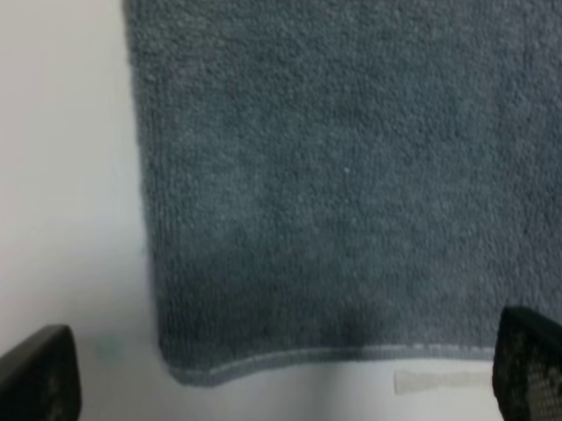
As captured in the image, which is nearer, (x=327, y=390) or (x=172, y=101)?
(x=172, y=101)

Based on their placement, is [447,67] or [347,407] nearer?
[447,67]

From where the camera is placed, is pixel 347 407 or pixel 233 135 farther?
pixel 347 407

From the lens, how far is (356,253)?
0.583ft

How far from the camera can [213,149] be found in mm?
161

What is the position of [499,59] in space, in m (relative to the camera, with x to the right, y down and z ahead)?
(0.065, -0.045, 0.164)

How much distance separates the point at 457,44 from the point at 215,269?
9.9 centimetres

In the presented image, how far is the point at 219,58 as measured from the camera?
0.153 meters

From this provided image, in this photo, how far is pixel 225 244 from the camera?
0.172 meters

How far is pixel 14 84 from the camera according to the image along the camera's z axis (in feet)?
0.490

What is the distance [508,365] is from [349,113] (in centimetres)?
8.4

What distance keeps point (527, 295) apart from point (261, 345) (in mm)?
95

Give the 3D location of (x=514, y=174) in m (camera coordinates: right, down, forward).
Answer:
(0.075, -0.011, 0.177)

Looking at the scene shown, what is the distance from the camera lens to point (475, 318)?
19.9cm

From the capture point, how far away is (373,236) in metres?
0.176

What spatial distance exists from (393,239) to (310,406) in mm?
73

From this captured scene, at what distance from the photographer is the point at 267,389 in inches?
7.82
